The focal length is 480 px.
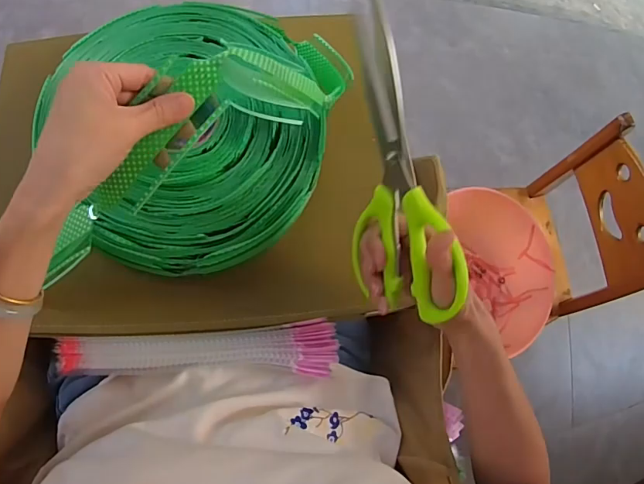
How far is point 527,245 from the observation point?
27.39 inches

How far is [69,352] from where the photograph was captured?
0.359m

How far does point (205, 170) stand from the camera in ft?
1.303

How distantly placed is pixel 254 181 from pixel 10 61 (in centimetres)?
34.3

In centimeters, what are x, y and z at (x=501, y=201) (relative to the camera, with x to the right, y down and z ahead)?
(28.0, -5.1, 69.9)

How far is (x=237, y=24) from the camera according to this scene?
447 millimetres

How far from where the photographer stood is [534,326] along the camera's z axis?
633mm

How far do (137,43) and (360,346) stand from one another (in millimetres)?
395

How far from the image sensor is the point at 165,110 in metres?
0.272

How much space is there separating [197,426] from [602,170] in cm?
63.8

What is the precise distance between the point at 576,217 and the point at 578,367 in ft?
1.218

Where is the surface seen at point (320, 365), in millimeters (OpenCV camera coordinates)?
(2, 109, 413)

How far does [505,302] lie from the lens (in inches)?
27.92

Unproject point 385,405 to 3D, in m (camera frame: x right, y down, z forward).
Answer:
(0.067, 0.160, 0.445)

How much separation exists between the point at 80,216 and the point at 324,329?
0.231 m

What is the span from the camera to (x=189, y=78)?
0.280 meters

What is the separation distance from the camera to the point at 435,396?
1.484 feet
